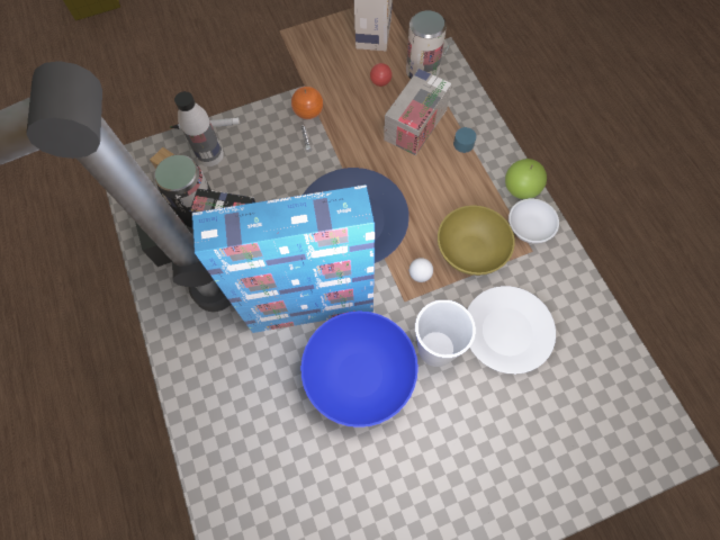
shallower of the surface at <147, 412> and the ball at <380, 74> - the ball at <380, 74>
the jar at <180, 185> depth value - 85 centimeters
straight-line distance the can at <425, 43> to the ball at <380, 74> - 11 centimeters
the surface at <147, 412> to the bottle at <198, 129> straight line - 104 centimeters
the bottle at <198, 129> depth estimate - 91 centimeters
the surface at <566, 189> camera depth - 189 centimeters
